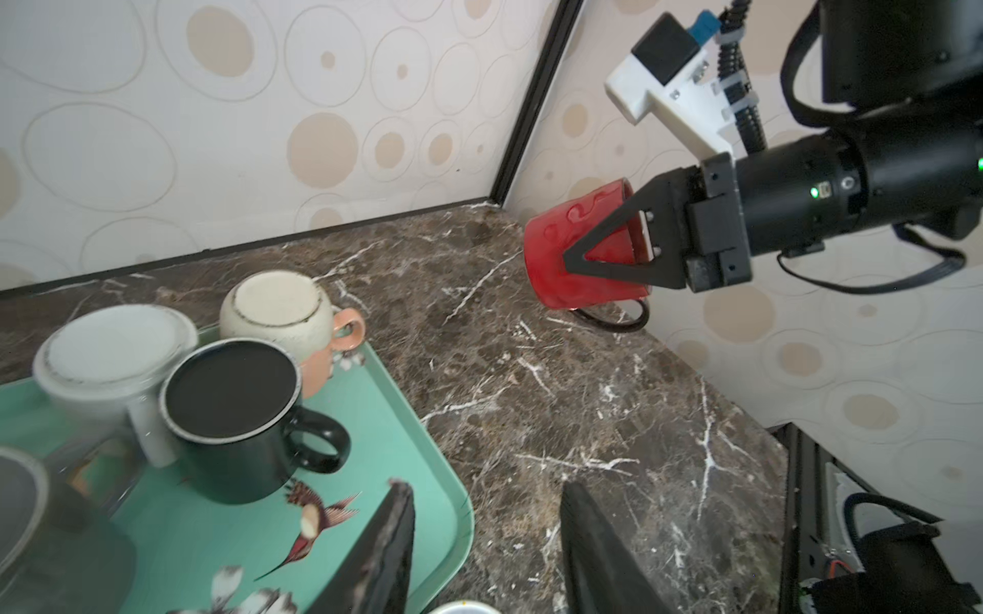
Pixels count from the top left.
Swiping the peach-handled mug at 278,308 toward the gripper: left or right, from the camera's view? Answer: right
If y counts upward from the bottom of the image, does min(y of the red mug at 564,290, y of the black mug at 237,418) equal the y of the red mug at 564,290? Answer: no
